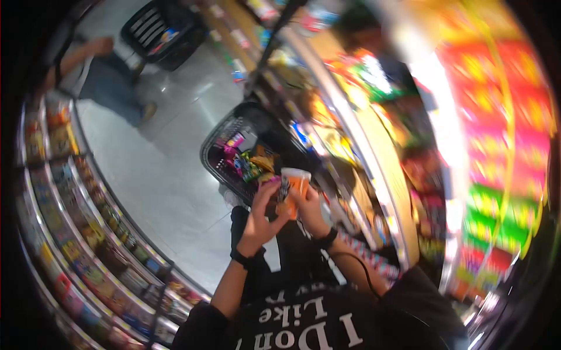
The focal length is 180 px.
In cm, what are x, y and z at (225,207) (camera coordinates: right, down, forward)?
(-42.7, 19.9, 118.8)

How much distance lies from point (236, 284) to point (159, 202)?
1278 millimetres

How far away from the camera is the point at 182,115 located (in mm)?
1050

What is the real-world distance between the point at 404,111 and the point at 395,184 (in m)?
0.262

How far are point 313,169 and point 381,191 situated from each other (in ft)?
1.722

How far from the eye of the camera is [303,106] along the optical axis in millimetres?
641

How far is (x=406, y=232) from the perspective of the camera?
1.975 feet

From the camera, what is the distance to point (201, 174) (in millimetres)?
1155

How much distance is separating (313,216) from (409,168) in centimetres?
37.3

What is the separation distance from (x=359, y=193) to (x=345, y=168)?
153mm

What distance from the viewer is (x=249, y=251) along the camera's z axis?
1.204 ft

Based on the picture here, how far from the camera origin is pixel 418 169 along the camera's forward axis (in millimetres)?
464

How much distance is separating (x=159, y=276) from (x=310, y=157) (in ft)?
4.468

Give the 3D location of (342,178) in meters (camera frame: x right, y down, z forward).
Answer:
(0.250, 0.002, 0.792)

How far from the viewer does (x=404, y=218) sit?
1.922 feet

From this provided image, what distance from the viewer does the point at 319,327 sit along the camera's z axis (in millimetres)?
191

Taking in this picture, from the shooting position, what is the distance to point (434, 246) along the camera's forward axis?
1.839 ft

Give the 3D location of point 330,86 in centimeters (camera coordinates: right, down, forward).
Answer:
(10.8, -23.5, 40.4)
